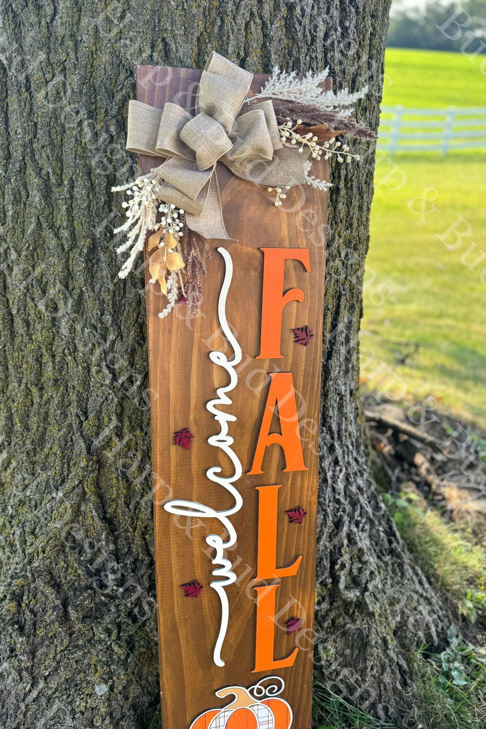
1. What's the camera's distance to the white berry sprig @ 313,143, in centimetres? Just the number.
113.2
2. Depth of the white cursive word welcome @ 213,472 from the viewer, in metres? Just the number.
1.186
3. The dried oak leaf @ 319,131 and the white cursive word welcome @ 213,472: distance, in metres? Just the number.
0.555
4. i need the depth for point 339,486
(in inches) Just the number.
56.4
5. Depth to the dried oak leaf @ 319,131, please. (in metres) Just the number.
1.123
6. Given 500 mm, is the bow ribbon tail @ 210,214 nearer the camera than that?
no
